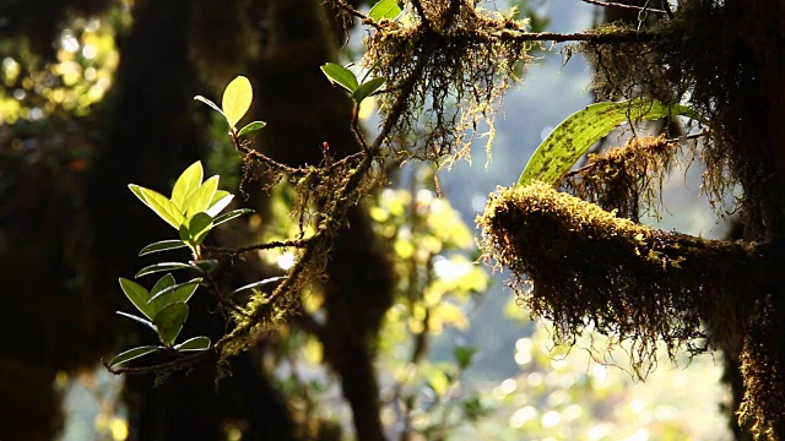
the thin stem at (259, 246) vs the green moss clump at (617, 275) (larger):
The green moss clump.
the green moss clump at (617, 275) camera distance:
943 millimetres.
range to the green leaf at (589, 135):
1069 millimetres.
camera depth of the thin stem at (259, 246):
927 millimetres.
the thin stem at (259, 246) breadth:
4 millimetres.
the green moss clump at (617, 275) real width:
92 millimetres.
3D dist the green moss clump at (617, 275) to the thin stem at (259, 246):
290 millimetres.
